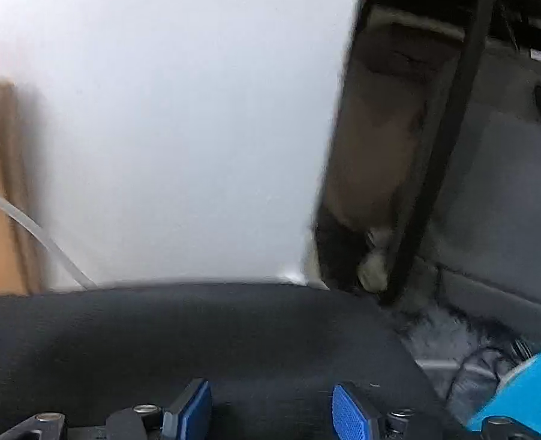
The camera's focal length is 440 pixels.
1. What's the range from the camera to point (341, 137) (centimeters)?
Roughly 51.4 centimeters from the viewpoint.
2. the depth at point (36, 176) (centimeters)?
Estimated at 27.1 centimeters.
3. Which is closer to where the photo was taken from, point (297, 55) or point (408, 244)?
Point (297, 55).
